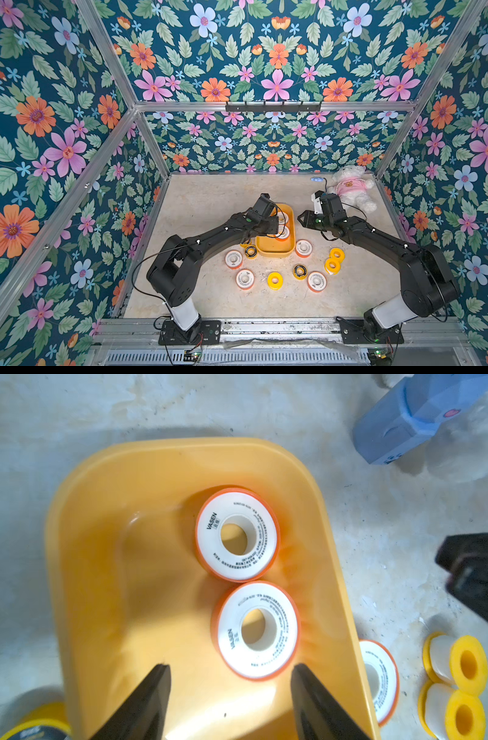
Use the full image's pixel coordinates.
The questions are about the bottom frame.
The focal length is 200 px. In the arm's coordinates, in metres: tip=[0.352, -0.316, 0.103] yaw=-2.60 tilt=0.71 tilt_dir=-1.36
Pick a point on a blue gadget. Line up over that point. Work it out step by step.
Blue gadget: at (420, 415)
Spot straight below the gripper: (214, 646)
Gap right in the image ~ 0.185 m
Gap up in the image ~ 0.189 m
Image right, in the arm's axes = (cos(yaw), sin(yaw)) = (cos(-2.60), sin(-2.60)) = (-0.857, -0.516)
Image up, in the arm's axes = (-sin(yaw), cos(yaw)) = (0.516, -0.857)
Move = gap right * image right + gap up * image up = 0.185 * (-0.857, -0.516) + 0.189 * (0.516, -0.857) = (-0.061, -0.257) m
Target = tip + move = (0.352, -0.316) + (-0.061, -0.257) = (0.291, -0.573) m
Length of the move = sqrt((-0.061)**2 + (-0.257)**2) = 0.264 m
Already lined up (within 0.02 m)? 0.264 >= 0.02, so no
